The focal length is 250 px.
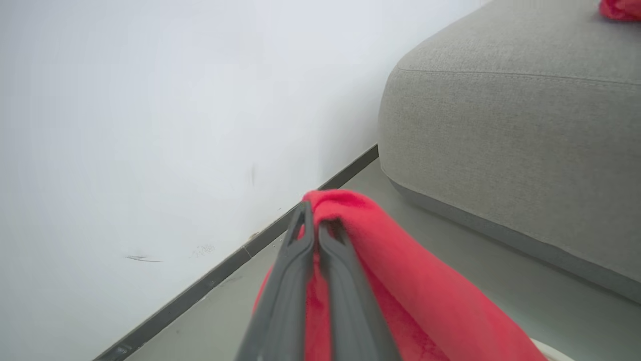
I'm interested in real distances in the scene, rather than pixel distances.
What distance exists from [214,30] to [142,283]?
0.518m

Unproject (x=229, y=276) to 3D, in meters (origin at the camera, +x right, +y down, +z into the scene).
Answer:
(-0.234, 0.218, 0.617)

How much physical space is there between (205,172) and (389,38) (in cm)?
59.5

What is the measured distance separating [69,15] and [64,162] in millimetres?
209

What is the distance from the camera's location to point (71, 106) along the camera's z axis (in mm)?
336

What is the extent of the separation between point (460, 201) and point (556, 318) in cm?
24.2

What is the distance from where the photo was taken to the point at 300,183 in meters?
0.664

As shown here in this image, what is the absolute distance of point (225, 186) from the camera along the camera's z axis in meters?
0.534

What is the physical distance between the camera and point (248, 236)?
2.036 feet

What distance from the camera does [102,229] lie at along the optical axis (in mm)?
420

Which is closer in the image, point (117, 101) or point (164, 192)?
point (117, 101)

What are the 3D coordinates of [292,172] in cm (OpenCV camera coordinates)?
(-7.4, -5.1, 63.2)

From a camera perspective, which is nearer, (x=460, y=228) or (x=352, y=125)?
(x=460, y=228)

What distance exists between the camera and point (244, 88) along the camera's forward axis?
479 millimetres

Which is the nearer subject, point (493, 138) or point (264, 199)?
point (493, 138)

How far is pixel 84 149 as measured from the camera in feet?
1.196

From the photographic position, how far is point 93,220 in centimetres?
40.6
